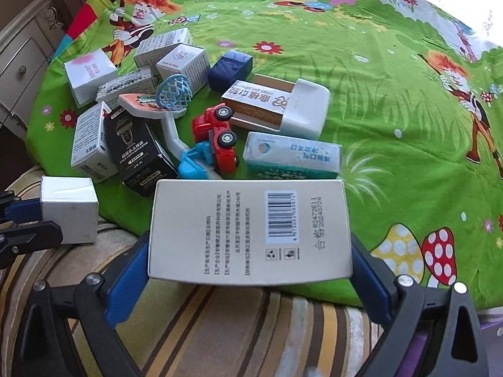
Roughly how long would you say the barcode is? about 2.4 cm
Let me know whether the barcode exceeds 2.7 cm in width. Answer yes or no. no
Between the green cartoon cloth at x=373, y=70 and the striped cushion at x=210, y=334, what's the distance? about 31.4 cm
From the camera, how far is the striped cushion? about 9.6 cm
